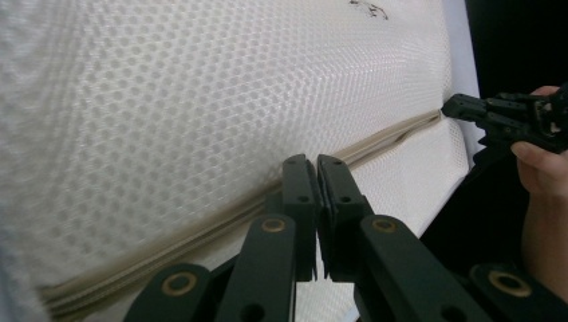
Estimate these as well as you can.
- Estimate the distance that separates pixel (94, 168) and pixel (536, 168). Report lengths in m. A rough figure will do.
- It comes to 0.42 m.
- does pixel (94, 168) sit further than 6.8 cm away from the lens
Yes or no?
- yes
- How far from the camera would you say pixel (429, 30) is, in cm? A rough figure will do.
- Around 31 cm.
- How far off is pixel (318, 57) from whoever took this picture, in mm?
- I'd estimate 166 mm.
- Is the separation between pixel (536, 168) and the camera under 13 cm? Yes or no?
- no
